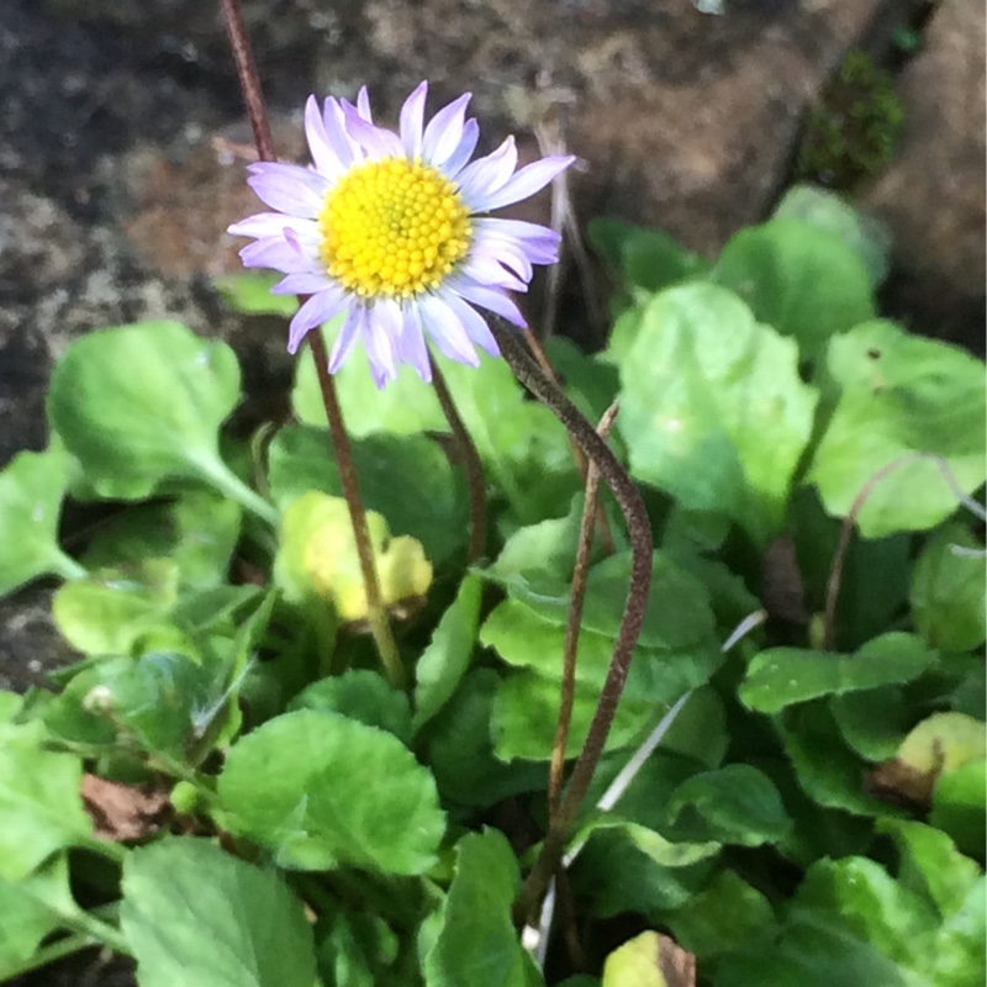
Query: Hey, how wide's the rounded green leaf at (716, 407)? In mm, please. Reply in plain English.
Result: Just about 17 mm.
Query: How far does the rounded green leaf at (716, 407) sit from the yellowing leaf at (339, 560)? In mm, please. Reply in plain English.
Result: The distance is about 38 mm.
